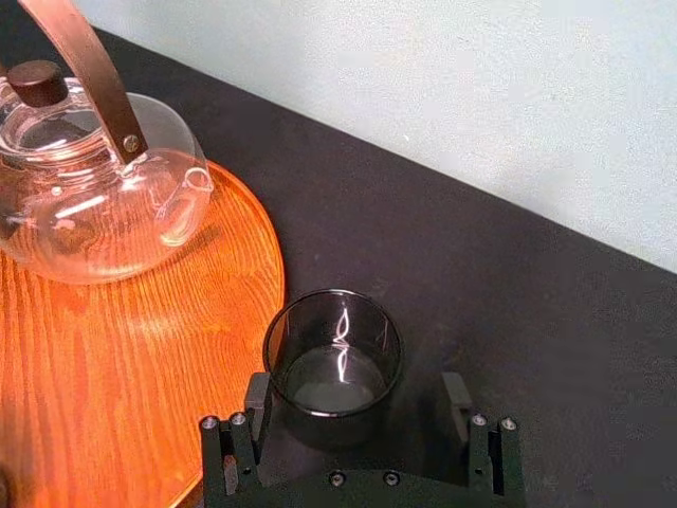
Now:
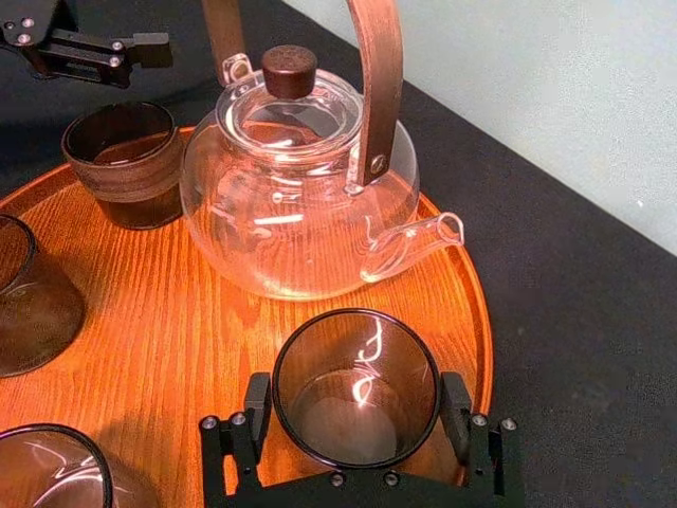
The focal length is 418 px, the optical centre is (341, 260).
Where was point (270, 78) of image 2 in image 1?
[22, 92]
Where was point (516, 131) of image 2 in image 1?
[306, 100]
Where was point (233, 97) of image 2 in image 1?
[0, 115]
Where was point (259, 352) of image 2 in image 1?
[92, 332]
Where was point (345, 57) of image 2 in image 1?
[153, 64]
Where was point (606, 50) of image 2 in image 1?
[336, 20]
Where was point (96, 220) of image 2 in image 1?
out of view
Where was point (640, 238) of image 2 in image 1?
[410, 164]
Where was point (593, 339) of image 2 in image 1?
[374, 248]
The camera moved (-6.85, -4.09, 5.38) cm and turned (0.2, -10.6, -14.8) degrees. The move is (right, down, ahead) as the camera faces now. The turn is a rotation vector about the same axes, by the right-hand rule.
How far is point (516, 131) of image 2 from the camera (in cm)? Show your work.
Same point in image 1: (306, 100)
Lens distortion: small
Without the rotation = (306, 100) rotated by (-0.2, 10.6, 14.8) degrees = (425, 106)
Parallax in x = 425 − 516 = -91 px
Pixels from centre = 425 − 341 = 84 px
Depth = (focal length × move right − pixels from centre × move ahead) / parallax = (418 × (-6.85) − 84 × 5.38) / (-91) = (-2863.3 − 451.92) / (-91) = -3315.22 / (-91) = 36.4 cm
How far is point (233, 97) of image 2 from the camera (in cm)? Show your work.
Same point in image 1: (0, 115)
Lens distortion: small
Without the rotation = (0, 115) rotated by (-0.2, 10.6, 14.8) degrees = (153, 69)
Parallax in x = 153 − 233 = -80 px
Pixels from centre = 153 − 341 = -188 px
Depth = (focal length × move right − pixels from centre × move ahead) / parallax = (418 × (-6.85) − (-188) × 5.38) / (-80) = (-2863.3 − (-1011.44)) / (-80) = -1851.86 / (-80) = 23.1 cm
